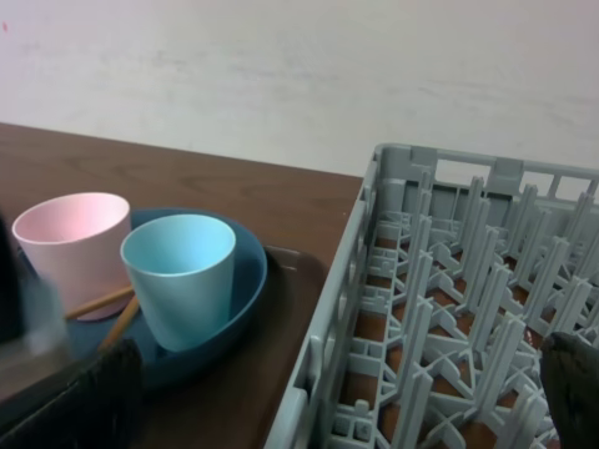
**How should I move, left or right, to get my gripper in line with the brown tray seen at <216, 410>?**
To line up with the brown tray seen at <216, 410>, the gripper must shift left.

**Along the gripper's forward direction, how far do the fingertips have left to the brown tray seen at <216, 410>?**
The along-axis distance from the fingertips to the brown tray seen at <216, 410> works out to 12.0 cm.

**From the end effector's own viewpoint, up or down to point at the brown tray seen at <216, 410>?**
In the gripper's camera frame, the direction toward the brown tray seen at <216, 410> is down.

